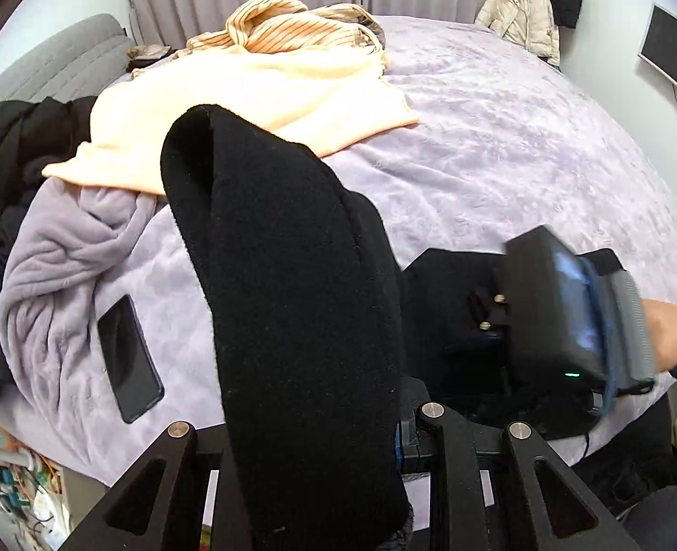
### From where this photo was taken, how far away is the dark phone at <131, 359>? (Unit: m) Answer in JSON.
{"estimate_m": 0.265}

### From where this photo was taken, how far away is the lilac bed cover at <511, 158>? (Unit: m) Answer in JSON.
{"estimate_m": 0.396}

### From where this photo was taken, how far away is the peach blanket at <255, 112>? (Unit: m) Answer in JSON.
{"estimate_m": 0.413}

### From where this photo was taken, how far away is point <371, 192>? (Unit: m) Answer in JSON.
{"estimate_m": 0.364}

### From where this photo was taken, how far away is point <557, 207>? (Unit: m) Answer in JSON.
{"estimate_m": 0.340}

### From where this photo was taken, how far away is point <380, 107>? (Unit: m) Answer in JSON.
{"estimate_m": 0.440}

